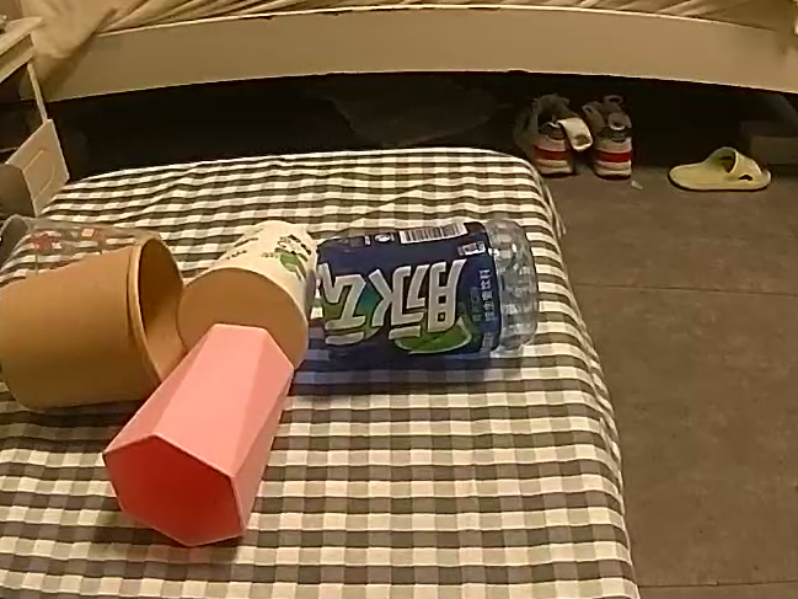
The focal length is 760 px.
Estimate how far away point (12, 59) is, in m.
1.27
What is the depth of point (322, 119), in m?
1.73
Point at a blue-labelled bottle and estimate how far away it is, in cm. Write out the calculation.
Pixel: (433, 292)
Edge pixels: (316, 302), (536, 290)
Apparent size = √((536 − 316)² + (302 − 290)²) = 220 px
Actual size ≈ 11.3 cm
Depth = focal length × actual size ÷ apparent size = 760 × 11.3 ÷ 220 = 39.0 cm
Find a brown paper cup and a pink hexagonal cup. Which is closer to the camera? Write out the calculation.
Brown paper cup: at (85, 331), depth ≈ 35.5 cm
Pink hexagonal cup: at (187, 464), depth ≈ 30.3 cm
Comparison: 30.3 < 35.5
Answer: pink hexagonal cup
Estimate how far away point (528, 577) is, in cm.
31.4
